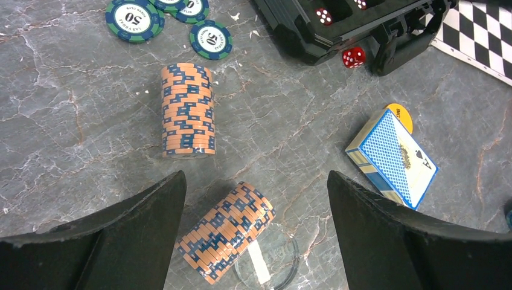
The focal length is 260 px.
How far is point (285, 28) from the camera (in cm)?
24.1
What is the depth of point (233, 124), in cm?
23.9
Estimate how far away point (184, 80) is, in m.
0.19
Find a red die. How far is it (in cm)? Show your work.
Position in the image: (354, 57)
Edges: (343, 61), (364, 54)
Apparent span = √((364 - 343)² + (61 - 54)²) = 22 px
True span ≈ 2.4 cm
Depth = focal length × true span / apparent span = 260 × 2.4 / 22 = 28.4 cm
